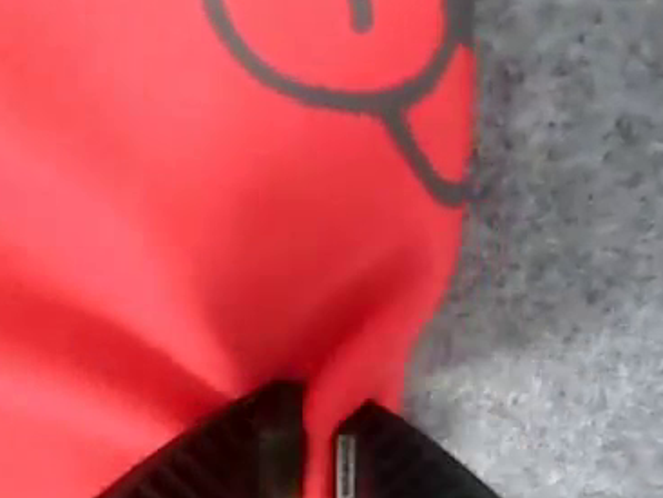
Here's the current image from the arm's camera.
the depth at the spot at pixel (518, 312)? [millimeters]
124
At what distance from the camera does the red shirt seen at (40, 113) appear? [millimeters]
112
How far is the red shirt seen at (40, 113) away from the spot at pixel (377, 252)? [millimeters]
49
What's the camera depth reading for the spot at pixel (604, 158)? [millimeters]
113
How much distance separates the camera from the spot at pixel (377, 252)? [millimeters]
115
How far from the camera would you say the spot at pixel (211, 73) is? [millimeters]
109
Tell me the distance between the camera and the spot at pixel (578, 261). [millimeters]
120
